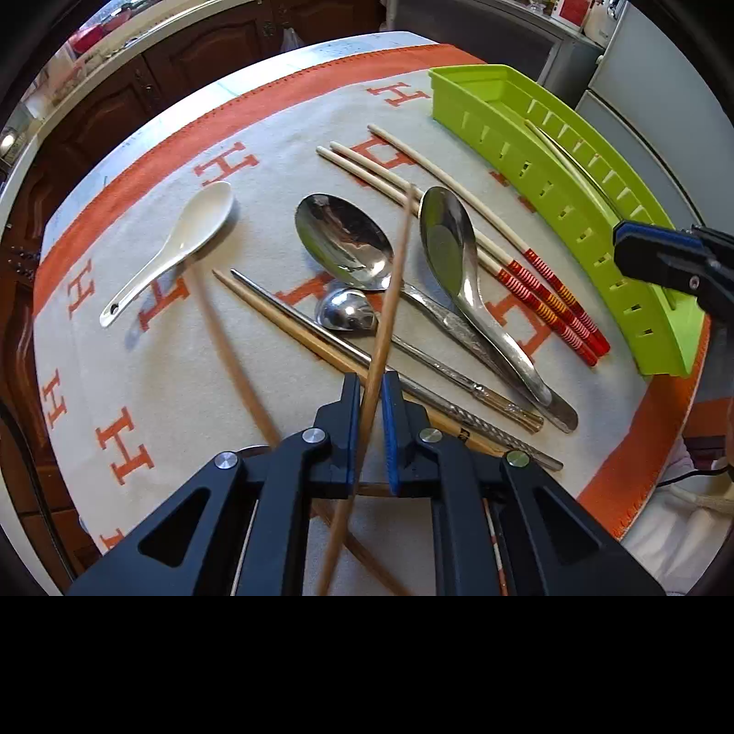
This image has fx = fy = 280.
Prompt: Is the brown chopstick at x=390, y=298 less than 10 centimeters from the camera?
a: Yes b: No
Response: b: No

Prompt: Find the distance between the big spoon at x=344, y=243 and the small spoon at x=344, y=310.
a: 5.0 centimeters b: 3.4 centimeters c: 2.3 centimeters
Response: b: 3.4 centimeters

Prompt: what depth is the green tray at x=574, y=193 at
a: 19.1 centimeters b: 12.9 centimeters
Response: b: 12.9 centimeters

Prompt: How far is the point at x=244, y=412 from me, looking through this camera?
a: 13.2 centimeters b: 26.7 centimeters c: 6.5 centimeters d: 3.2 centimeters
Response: a: 13.2 centimeters

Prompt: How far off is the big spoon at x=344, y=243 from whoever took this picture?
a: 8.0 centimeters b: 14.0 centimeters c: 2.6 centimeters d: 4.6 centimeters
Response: b: 14.0 centimeters

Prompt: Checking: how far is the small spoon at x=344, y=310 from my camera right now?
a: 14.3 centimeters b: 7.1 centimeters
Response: a: 14.3 centimeters

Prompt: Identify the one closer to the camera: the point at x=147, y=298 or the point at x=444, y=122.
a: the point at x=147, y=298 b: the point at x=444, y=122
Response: a: the point at x=147, y=298

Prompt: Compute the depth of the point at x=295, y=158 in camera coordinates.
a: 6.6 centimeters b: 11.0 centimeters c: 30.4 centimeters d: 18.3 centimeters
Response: d: 18.3 centimeters

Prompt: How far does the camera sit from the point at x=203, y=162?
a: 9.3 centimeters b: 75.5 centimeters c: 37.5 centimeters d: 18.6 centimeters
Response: d: 18.6 centimeters

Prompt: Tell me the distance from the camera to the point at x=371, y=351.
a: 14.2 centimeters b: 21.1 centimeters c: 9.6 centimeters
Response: a: 14.2 centimeters

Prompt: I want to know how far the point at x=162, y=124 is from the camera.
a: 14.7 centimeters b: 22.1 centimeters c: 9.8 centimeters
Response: b: 22.1 centimeters

